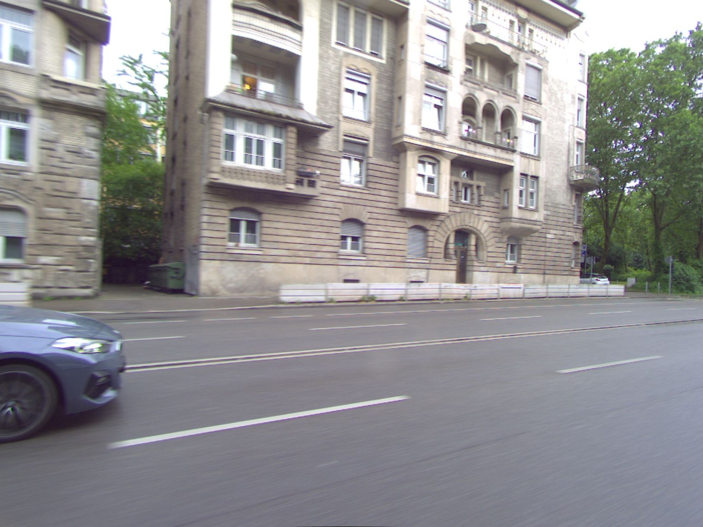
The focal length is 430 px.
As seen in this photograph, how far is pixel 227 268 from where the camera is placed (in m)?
18.9

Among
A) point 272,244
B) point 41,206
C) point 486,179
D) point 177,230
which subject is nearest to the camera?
point 41,206

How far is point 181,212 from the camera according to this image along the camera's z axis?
23.2m

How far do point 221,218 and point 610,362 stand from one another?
15.6 meters

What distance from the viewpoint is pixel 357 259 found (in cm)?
2228

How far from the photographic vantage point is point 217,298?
16801 mm

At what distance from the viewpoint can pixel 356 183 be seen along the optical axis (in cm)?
2214

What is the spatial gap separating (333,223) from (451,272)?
27.2 feet

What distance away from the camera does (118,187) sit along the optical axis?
29222 millimetres

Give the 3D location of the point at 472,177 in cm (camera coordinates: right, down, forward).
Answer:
(736, -505, 2653)

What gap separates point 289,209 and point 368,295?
536cm

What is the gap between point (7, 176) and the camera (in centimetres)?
1479

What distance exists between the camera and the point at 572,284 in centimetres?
2750

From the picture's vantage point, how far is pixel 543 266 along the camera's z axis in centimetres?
3010

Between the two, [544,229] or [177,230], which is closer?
[177,230]

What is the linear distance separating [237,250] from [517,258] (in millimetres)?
18852

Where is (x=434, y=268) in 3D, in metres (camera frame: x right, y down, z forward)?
(4.79, 0.26, 24.94)

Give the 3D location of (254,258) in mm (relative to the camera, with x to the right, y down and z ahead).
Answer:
(-4381, -197, 19514)

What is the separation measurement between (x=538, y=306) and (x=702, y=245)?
5157 centimetres

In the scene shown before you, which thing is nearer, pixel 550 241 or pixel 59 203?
pixel 59 203

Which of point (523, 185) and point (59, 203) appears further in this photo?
point (523, 185)

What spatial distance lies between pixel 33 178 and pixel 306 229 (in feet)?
35.2

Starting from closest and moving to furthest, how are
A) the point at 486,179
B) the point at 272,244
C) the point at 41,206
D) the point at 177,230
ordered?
1. the point at 41,206
2. the point at 272,244
3. the point at 177,230
4. the point at 486,179
